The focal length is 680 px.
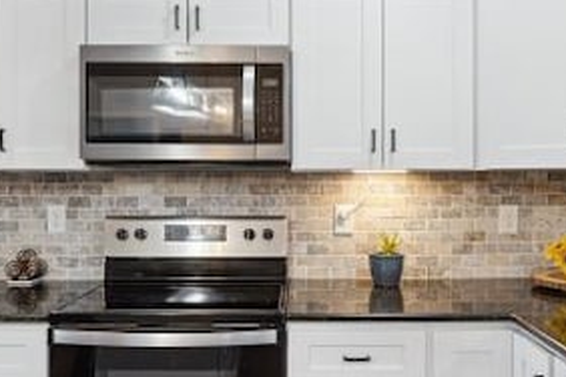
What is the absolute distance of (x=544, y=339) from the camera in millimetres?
1935

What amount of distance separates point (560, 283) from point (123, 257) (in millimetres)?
1721

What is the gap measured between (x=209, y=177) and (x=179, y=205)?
174mm

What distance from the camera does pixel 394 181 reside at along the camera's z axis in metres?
2.89

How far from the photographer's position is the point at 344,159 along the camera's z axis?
103 inches

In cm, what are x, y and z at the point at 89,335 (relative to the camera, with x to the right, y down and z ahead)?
(-63, 48, 227)

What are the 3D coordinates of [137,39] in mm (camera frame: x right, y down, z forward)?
(-555, -574, 2637)

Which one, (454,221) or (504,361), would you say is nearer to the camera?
(504,361)

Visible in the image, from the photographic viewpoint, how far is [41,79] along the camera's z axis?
8.69ft

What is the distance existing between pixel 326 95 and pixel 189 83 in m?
0.52

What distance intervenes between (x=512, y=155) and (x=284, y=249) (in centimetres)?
98

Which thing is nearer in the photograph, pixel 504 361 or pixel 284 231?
pixel 504 361

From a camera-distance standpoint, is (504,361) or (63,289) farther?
(63,289)

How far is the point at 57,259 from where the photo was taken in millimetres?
2938

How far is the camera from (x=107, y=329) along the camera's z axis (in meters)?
2.27

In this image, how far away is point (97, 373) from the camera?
7.51 ft

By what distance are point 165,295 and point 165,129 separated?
2.04 ft

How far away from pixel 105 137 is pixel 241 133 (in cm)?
51

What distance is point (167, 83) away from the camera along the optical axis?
257 centimetres

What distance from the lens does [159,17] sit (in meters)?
2.64

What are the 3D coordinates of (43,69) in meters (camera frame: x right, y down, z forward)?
(-0.91, -0.46, 2.65)
